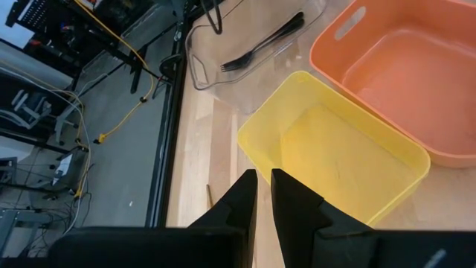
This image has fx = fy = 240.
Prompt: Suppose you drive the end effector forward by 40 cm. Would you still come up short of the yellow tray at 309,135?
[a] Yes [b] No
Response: [b] No

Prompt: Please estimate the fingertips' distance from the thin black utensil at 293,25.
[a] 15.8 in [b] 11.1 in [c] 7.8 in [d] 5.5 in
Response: [a] 15.8 in

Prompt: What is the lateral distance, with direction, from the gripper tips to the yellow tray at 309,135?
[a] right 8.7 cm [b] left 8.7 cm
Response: [a] right 8.7 cm

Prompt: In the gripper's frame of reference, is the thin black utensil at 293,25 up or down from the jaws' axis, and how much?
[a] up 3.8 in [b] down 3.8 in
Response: [a] up 3.8 in

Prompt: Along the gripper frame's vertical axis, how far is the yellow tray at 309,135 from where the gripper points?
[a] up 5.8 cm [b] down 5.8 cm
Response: [b] down 5.8 cm

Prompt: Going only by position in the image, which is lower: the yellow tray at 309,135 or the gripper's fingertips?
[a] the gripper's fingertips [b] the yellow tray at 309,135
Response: [a] the gripper's fingertips

